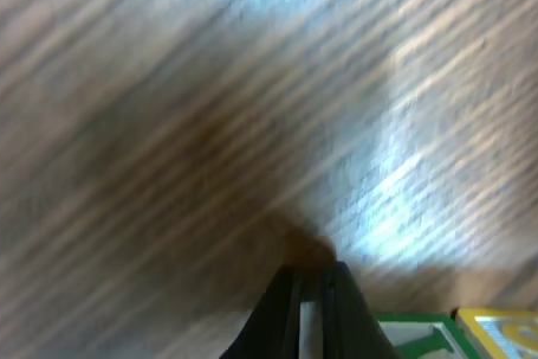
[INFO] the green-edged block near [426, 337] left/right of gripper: right
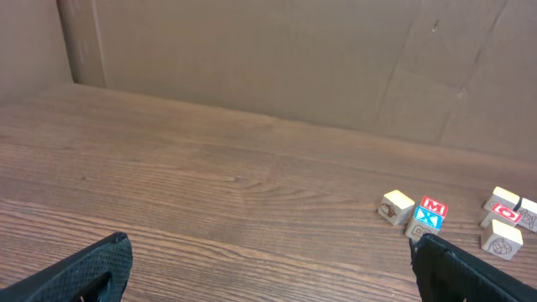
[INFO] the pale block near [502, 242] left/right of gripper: right
